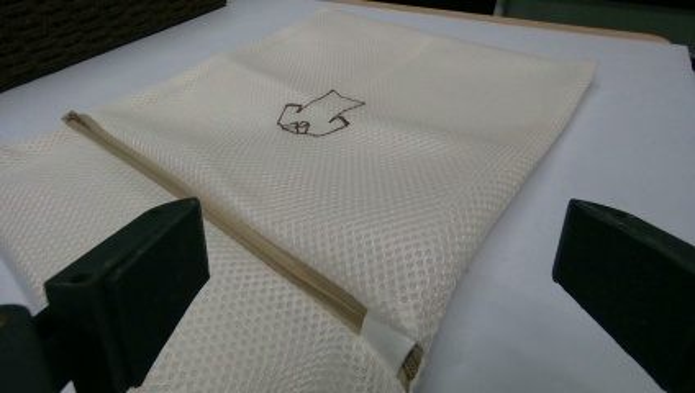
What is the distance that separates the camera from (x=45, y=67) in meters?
0.345

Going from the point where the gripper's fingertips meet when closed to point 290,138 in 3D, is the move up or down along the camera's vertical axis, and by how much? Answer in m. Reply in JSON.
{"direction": "up", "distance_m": 0.049}

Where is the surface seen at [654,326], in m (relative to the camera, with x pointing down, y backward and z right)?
(0.026, -0.070, 0.061)

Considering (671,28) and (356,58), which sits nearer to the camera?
(356,58)

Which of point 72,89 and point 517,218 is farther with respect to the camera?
point 72,89

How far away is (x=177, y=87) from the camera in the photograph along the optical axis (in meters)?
0.307

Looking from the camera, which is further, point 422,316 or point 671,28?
point 671,28

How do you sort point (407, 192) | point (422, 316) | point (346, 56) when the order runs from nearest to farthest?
point (422, 316) < point (407, 192) < point (346, 56)

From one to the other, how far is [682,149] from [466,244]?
18.4cm

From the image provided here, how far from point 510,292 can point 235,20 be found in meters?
0.441

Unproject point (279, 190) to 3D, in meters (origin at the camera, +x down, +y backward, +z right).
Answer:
(-0.004, -0.198, -0.037)

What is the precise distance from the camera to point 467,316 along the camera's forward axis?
160 mm

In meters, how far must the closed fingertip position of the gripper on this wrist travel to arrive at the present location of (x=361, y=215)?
0.065

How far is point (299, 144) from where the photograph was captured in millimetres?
239

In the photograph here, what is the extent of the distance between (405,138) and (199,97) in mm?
177

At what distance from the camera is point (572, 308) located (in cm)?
16.2

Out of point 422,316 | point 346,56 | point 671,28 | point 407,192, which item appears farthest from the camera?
point 671,28

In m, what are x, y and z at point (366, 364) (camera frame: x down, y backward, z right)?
(0.062, -0.132, 0.008)

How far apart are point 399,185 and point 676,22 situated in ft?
5.168

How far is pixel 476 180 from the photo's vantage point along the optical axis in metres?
0.201

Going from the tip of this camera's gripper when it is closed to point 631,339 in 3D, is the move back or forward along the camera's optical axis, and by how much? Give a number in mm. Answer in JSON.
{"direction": "back", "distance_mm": 38}

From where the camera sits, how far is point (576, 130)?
25.3 cm

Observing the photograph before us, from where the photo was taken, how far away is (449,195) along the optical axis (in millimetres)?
189

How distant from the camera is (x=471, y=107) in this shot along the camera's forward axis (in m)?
0.270

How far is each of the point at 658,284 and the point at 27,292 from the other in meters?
0.241

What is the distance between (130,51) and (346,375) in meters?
0.413

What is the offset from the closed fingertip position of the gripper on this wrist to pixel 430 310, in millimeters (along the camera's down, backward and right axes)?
(36, -27, 24)
